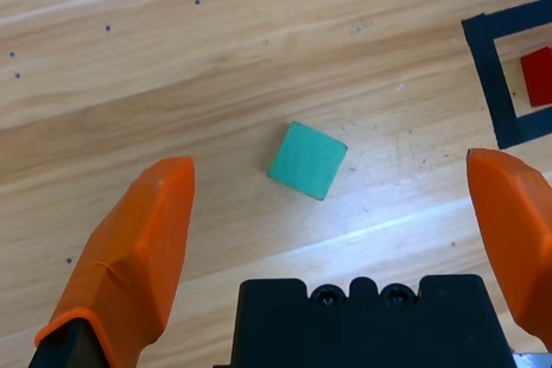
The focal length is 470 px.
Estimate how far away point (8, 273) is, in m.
0.324
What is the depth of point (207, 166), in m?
0.338
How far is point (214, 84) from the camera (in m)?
0.341
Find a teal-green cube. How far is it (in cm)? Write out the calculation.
Position in the image: (310, 157)
Edges: (295, 188), (321, 132)
Size in pixels = sqrt((321 - 295)^2 + (188 - 132)^2) = 62 px
Real size: about 4.0 cm
Depth = focal length * real size / size in pixels = 470 * 4.0 / 62 = 30.3 cm
